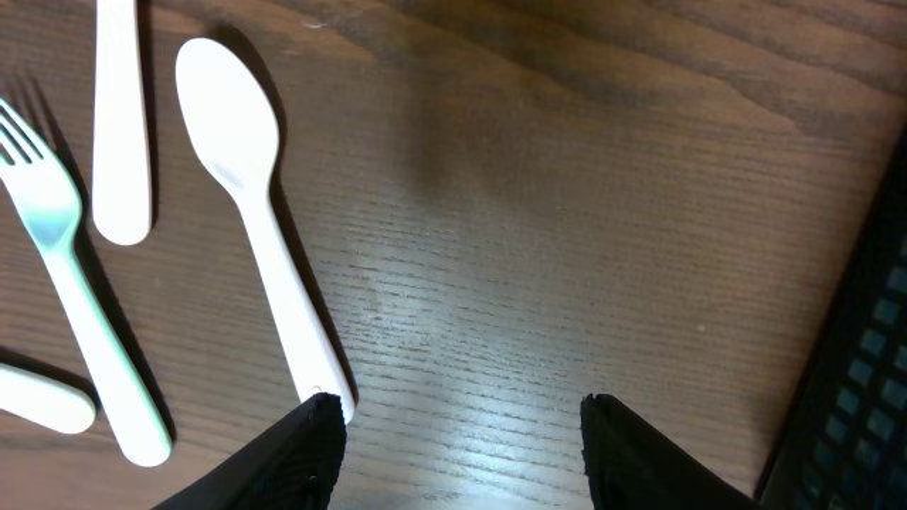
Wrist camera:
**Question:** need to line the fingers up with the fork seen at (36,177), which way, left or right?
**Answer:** left

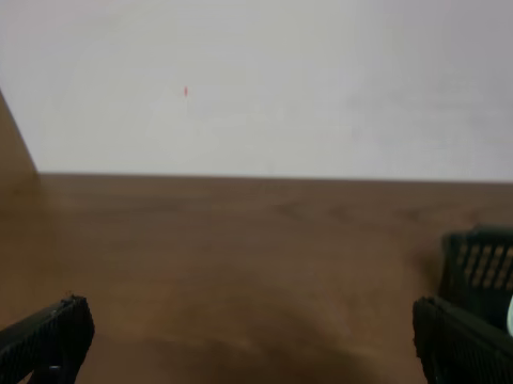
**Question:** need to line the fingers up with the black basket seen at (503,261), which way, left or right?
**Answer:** right

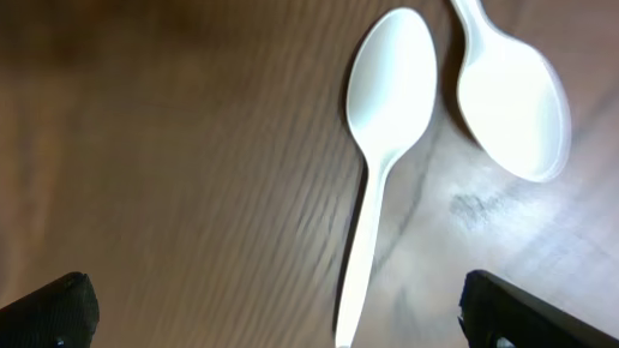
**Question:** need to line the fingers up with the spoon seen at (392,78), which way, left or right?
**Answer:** right

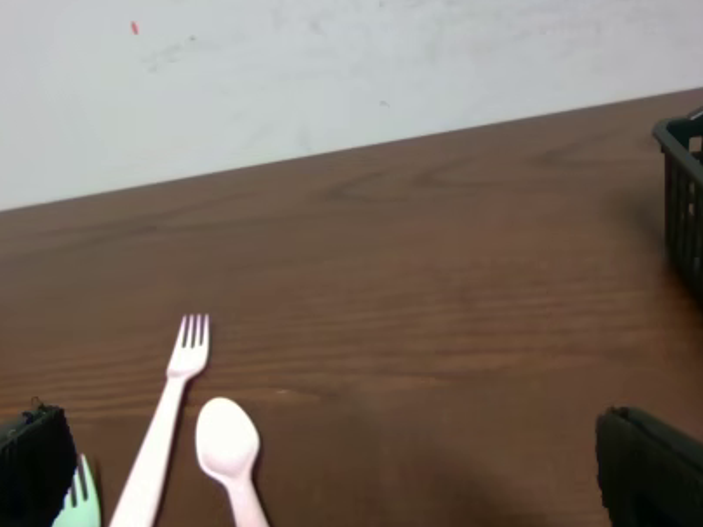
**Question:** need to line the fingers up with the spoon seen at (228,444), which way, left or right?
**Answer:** left

